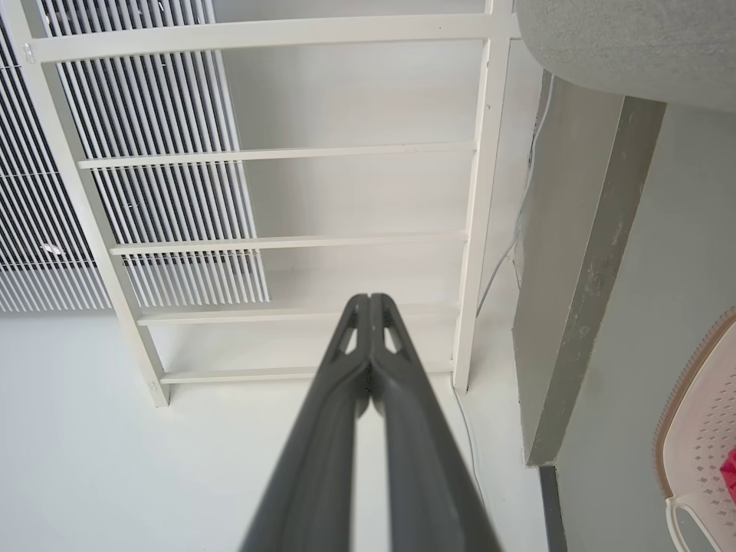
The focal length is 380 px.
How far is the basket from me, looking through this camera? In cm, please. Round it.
about 40 centimetres
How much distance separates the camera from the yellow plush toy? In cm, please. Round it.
no yellow plush toy visible
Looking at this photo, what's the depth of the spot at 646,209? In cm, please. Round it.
about 64 centimetres
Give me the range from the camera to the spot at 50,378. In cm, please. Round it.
about 108 centimetres
